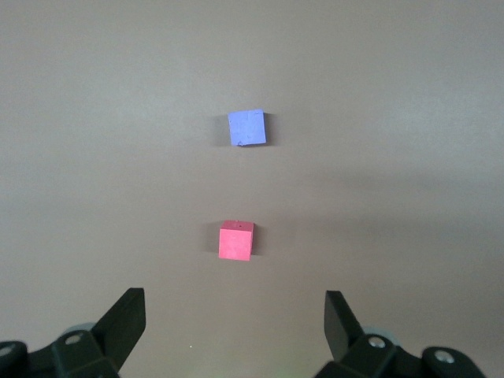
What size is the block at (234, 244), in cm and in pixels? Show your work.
True span ≈ 7.6 cm
Edges: (233, 259), (237, 221)
Span in the image = √((237 - 233)² + (259 - 221)²) = 38 px
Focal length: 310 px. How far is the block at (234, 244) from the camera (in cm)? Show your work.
Distance = focal length · true span / span in the image = 310 · 7.6 / 38 = 62.0 cm
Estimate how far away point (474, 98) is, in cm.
56.2
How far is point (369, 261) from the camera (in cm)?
62.8
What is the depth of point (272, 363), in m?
0.682
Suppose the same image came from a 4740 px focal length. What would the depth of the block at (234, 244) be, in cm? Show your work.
Distance = focal length · true span / span in the image = 4740 · 7.6 / 38 = 948.0 cm
